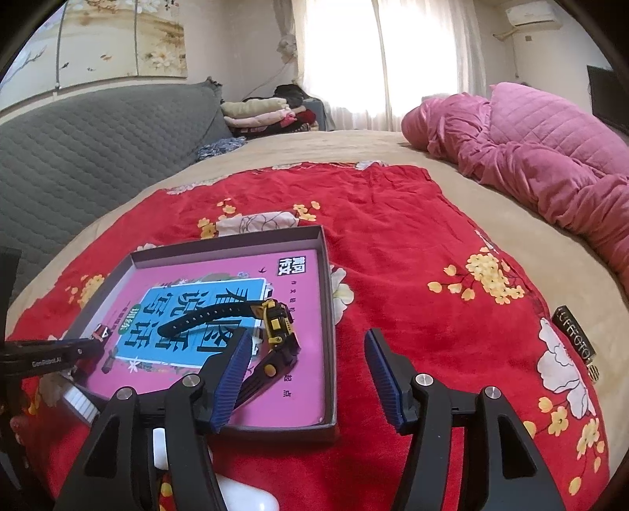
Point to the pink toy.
not in view

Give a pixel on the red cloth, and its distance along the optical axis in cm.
(393, 235), 31.5 centimeters

